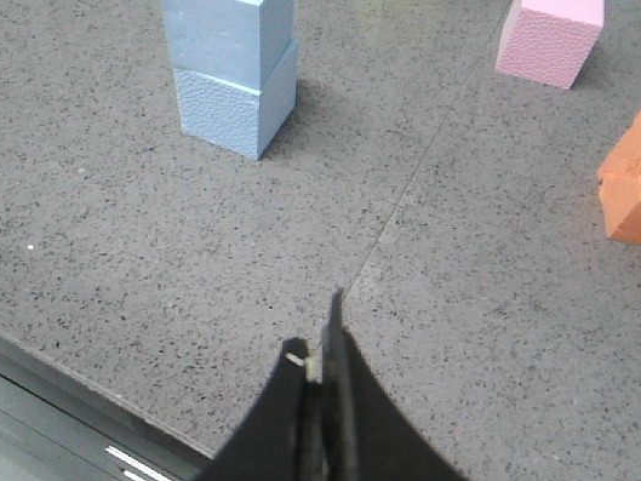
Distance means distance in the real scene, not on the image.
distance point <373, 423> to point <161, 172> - 335 mm
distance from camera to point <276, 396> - 90 mm
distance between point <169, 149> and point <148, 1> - 173 mm
